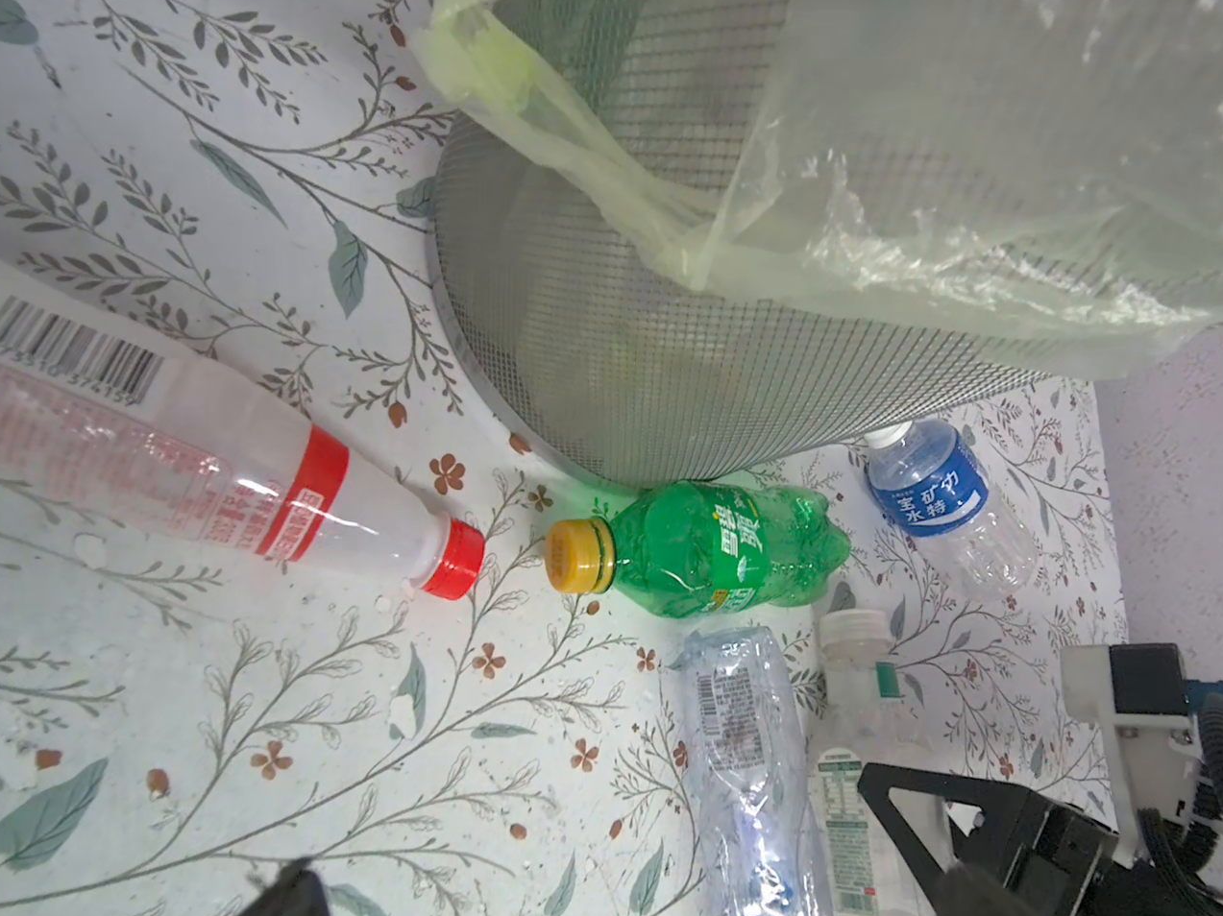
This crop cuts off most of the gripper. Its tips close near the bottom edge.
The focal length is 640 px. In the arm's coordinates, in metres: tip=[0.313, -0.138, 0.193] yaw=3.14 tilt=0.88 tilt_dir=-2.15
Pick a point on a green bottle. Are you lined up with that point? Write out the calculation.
Green bottle: pixel (705, 548)
Where the gripper would land if lowered straight down: (379, 782)
Error right in the picture ≈ 0.118 m
Error up in the picture ≈ 0.089 m
Picture right, in the arm's axes = (cos(yaw), sin(yaw)) = (cos(3.14), sin(3.14)) = (-1.000, 0.002)
Picture up, in the arm's axes = (-sin(yaw), cos(yaw)) = (-0.002, -1.000)
Move = error right × picture right + error up × picture up = 0.118 × (-1.000, 0.002) + 0.089 × (-0.002, -1.000) = (-0.118, -0.089) m
New position = tip + move = (0.313, -0.138) + (-0.118, -0.089) = (0.195, -0.227) m
Distance to move = √((-0.118)² + (-0.089)²) = 0.148 m
Lined up (within 0.02 m)? 0.148 ≥ 0.02, so no
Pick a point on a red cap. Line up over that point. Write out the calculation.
Red cap: pixel (455, 572)
Where the gripper would land if lowered straight down: (379, 782)
Error right in the picture ≈ 0.017 m
Error up in the picture ≈ 0.074 m
Picture right, in the arm's axes = (cos(yaw), sin(yaw)) = (cos(3.14), sin(3.14)) = (-1.000, 0.002)
Picture up, in the arm's axes = (-sin(yaw), cos(yaw)) = (-0.002, -1.000)
Move = error right × picture right + error up × picture up = 0.017 × (-1.000, 0.002) + 0.074 × (-0.002, -1.000) = (-0.017, -0.074) m
New position = tip + move = (0.313, -0.138) + (-0.017, -0.074) = (0.296, -0.212) m
Distance to move = √((-0.017)² + (-0.074)²) = 0.076 m
Lined up to begin with (within 0.02 m)? 0.076 ≥ 0.02, so no
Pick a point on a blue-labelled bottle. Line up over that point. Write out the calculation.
Blue-labelled bottle: pixel (929, 484)
Where the gripper would land if lowered straight down: (379, 782)
Error right in the picture ≈ 0.312 m
Error up in the picture ≈ 0.153 m
Picture right, in the arm's axes = (cos(yaw), sin(yaw)) = (cos(3.14), sin(3.14)) = (-1.000, 0.002)
Picture up, in the arm's axes = (-sin(yaw), cos(yaw)) = (-0.002, -1.000)
Move = error right × picture right + error up × picture up = 0.312 × (-1.000, 0.002) + 0.153 × (-0.002, -1.000) = (-0.312, -0.152) m
New position = tip + move = (0.313, -0.138) + (-0.312, -0.152) = (0.001, -0.290) m
Distance to move = √((-0.312)² + (-0.152)²) = 0.347 m
Lined up to begin with (within 0.02 m)? 0.347 ≥ 0.02, so no
